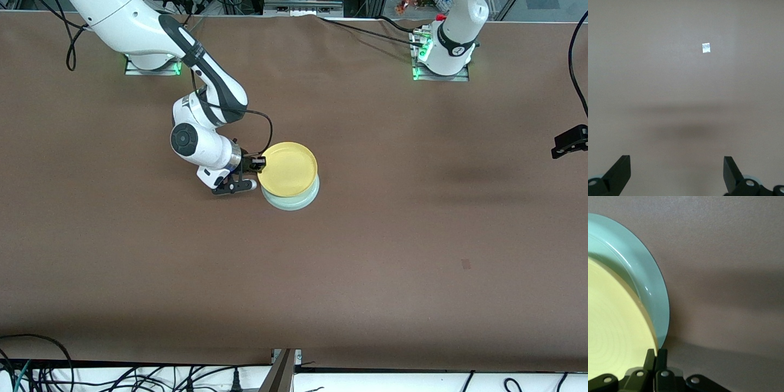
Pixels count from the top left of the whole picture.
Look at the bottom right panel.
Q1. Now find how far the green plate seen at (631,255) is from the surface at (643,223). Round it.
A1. 0.03 metres.

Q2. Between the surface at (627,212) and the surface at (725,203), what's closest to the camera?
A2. The surface at (725,203).

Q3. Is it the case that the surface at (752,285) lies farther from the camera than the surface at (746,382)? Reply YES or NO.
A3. NO.

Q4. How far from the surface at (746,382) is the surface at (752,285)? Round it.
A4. 0.09 metres.

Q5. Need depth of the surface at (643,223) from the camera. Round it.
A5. 0.16 metres.

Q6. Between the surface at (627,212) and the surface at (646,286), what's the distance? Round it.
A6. 0.07 metres.

